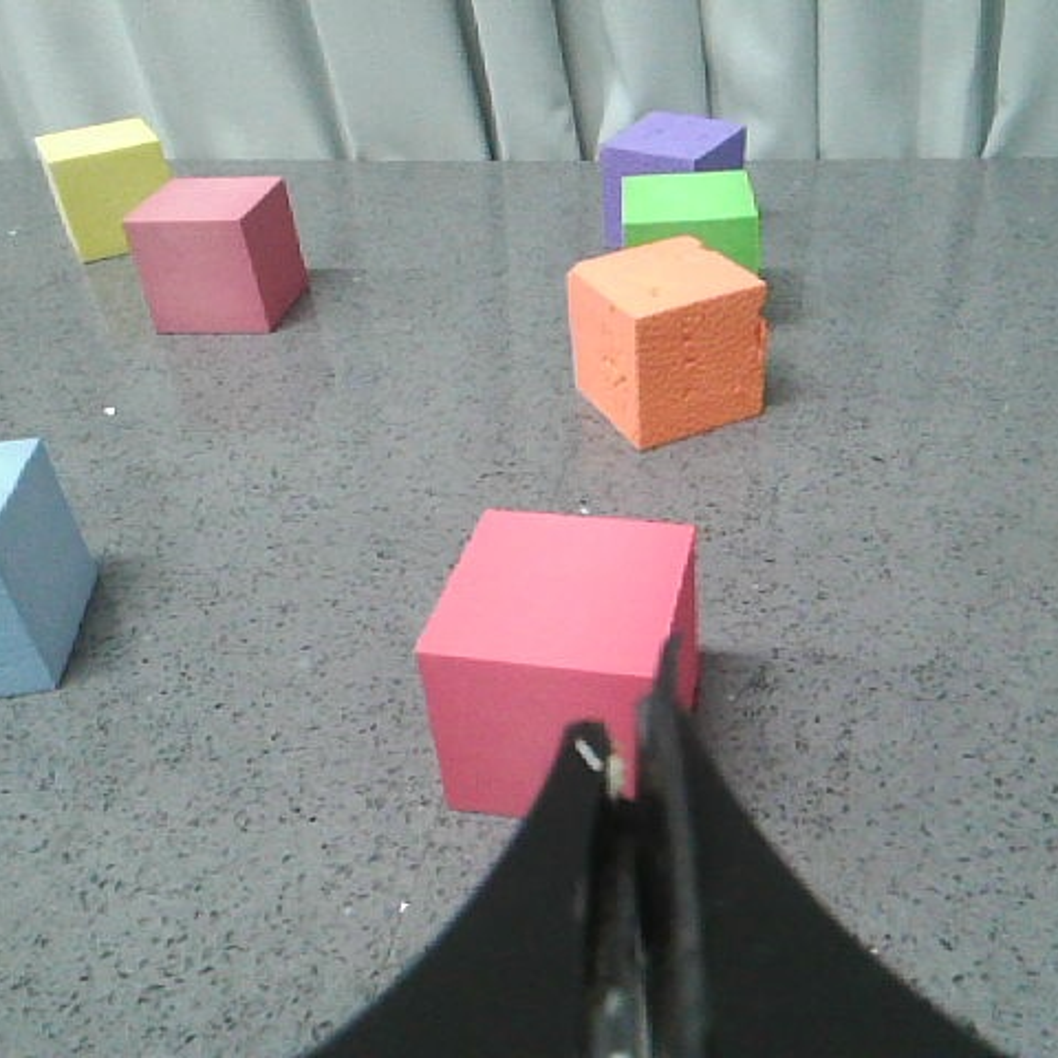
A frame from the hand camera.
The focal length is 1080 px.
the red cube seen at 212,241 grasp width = 8.1 cm
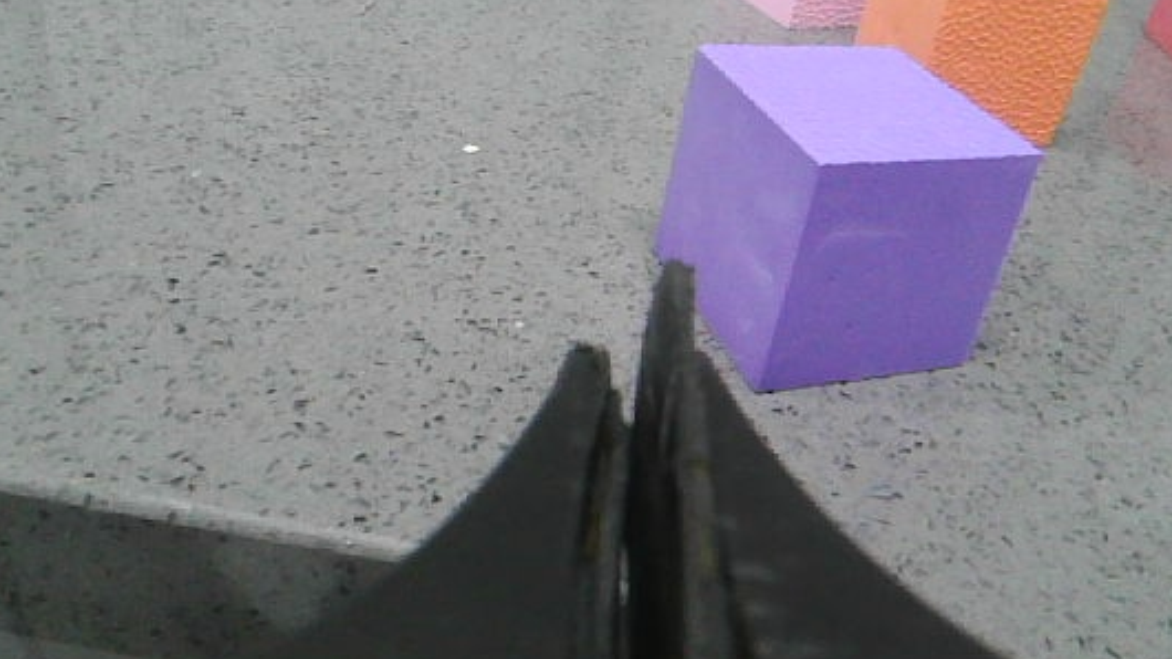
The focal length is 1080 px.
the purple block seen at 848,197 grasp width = 8.3 cm
